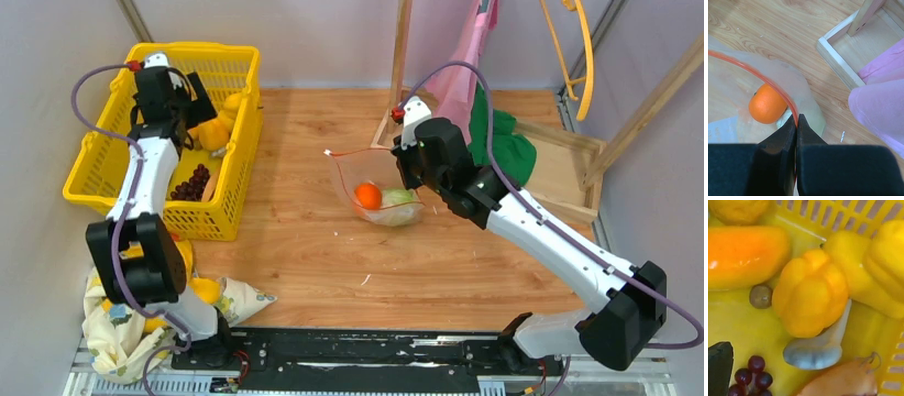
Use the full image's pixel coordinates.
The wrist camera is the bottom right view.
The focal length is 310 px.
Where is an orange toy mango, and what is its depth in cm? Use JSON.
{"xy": [731, 256], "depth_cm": 30.0}
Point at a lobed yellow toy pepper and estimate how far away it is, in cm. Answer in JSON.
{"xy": [810, 291], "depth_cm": 27.7}
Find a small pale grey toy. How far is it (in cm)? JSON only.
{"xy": [815, 349], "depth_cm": 30.8}
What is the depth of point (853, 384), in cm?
32.6
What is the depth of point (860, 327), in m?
0.36
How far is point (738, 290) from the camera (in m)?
0.35
